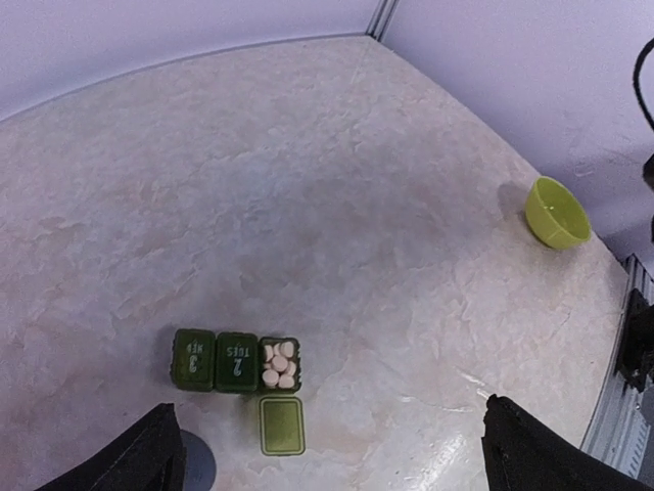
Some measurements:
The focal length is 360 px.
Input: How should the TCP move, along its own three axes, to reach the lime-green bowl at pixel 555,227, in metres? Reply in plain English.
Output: In the end effector's own frame, reaching the lime-green bowl at pixel 555,227 takes a move of 0.29 m to the right, 0.07 m down and 0.31 m forward.
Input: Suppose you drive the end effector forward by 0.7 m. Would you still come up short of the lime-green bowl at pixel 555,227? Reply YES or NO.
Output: NO
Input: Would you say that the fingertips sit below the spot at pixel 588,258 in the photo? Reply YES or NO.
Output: YES.
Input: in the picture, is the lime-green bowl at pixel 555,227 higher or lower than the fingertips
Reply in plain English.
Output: In the picture, the lime-green bowl at pixel 555,227 appears higher than the fingertips.
